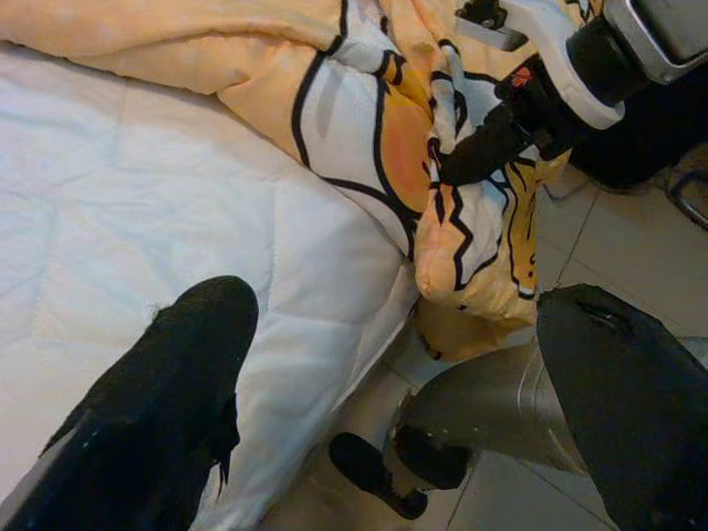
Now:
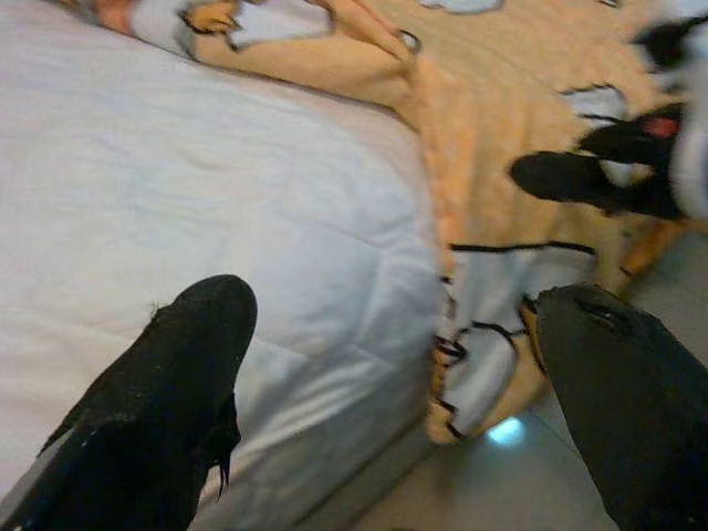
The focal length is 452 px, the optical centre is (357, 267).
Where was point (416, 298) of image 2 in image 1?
[291, 405]
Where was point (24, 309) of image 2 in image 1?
out of view
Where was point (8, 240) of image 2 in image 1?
out of view
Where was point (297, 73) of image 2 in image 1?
[30, 44]
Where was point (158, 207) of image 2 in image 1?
out of view
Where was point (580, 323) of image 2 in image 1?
on the gripper
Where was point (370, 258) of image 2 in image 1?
hidden
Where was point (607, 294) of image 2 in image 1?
on the gripper
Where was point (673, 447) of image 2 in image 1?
on the gripper
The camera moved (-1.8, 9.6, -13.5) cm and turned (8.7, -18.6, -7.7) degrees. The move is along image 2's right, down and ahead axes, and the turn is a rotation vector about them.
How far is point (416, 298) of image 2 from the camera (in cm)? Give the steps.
In image 1: (291, 405)
Lens distortion: small
Corrected for the turn = (291, 405) rotated by (-8.7, 18.6, 7.7) degrees = (415, 484)
Disparity in y = 484 - 298 = 186 px
Pixels from centre = 484 - 267 = 217 px
Depth = (focal length · move down - pixels from centre · move ahead) / disparity = (452 · 9.6 - 217 · (-13.5)) / 186 = (4339.2 - (-2929.5)) / 186 = 7268.7 / 186 = 39.1 cm
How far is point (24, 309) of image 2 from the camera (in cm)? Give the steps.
In image 1: out of view, so can't triangulate
Estimated depth ≈ 31.2 cm
